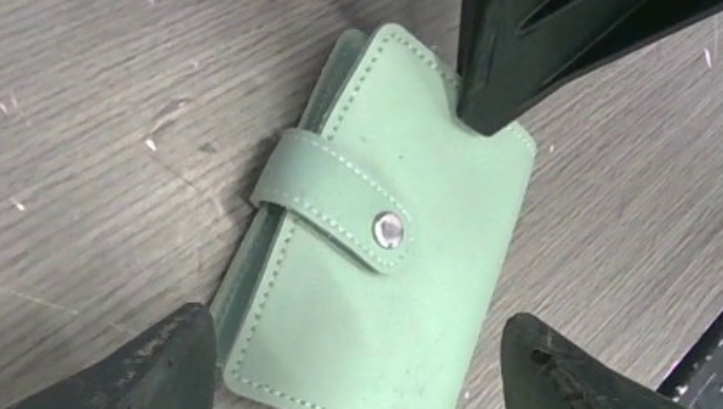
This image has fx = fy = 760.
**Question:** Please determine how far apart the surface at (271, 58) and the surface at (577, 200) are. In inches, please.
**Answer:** It comes to 5.0 in.

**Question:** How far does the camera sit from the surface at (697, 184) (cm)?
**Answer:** Its depth is about 31.7 cm.

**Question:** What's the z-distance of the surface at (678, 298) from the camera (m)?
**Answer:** Approximately 0.304 m.

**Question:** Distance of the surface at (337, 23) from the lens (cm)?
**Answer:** I'd estimate 22.4 cm.

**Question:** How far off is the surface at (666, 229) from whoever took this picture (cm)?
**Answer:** Roughly 30.3 cm from the viewpoint.

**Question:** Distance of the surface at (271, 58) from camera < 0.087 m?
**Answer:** nope

